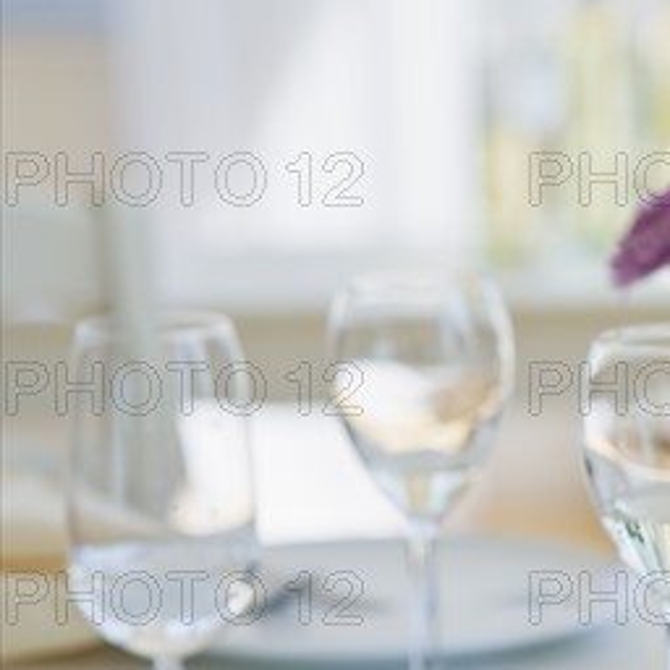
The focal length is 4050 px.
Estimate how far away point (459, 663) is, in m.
1.89
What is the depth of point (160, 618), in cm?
173.7
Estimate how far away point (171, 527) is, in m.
1.75
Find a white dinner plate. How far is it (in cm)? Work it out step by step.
Location: (375, 600)
Edge pixels: (218, 637), (621, 579)
Apparent size = √((621 - 218)² + (637 - 579)²) = 407 px
Physical size ≈ 19.9 cm
Depth = focal length · physical size / apparent size = 4050 · 19.9 / 407 = 198.0 cm
